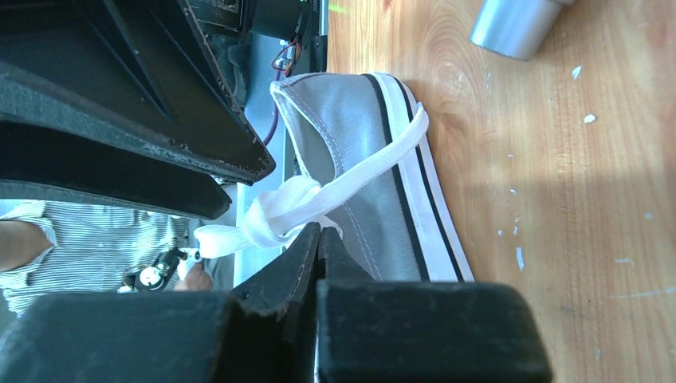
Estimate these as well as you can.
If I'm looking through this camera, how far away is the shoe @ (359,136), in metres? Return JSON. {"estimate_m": 0.190}
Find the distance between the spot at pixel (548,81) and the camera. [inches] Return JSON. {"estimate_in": 5.0}
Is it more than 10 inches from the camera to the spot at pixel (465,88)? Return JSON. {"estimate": false}
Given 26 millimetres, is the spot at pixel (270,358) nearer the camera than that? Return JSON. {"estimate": false}
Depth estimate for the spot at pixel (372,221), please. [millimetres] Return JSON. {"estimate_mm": 168}
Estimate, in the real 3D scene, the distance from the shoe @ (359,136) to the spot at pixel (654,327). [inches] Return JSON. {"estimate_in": 5.5}
